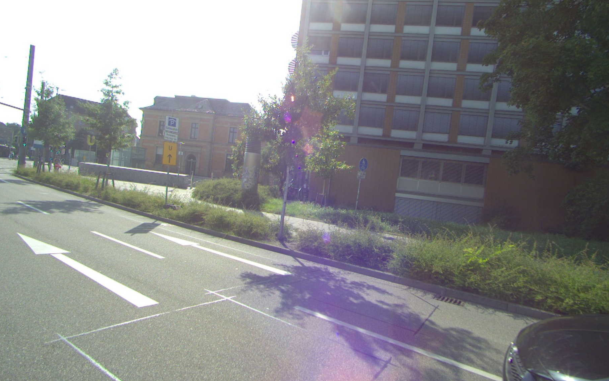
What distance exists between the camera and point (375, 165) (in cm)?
2397

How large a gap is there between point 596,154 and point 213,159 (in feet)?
158

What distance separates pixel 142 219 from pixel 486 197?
68.6 ft

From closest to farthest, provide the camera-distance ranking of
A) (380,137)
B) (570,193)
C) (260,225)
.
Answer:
1. (260,225)
2. (570,193)
3. (380,137)

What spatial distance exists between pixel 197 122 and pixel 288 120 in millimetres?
46726

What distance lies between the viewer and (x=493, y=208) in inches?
829

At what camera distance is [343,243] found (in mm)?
8028

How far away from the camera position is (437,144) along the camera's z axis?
3463 cm

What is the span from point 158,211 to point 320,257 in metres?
7.68

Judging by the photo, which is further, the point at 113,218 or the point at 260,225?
the point at 113,218

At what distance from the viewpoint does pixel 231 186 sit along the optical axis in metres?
19.2

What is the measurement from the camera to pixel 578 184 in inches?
827

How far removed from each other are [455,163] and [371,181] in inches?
229

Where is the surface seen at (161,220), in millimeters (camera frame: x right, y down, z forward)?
(-4977, 1004, 11470)

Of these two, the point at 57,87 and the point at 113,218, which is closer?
the point at 113,218

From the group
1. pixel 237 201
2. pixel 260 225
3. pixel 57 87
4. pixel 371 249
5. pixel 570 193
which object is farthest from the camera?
pixel 57 87

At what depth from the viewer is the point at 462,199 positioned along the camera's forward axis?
22.8 m

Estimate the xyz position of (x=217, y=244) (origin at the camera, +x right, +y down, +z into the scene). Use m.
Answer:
(-2.25, 1.34, 8.47)

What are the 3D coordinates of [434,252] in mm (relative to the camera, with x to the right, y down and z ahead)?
(2870, 1322, 7249)

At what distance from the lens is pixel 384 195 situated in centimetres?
2377

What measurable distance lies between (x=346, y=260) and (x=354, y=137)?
2960 centimetres

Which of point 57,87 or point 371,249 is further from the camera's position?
point 57,87

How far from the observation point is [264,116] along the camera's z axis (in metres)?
9.02
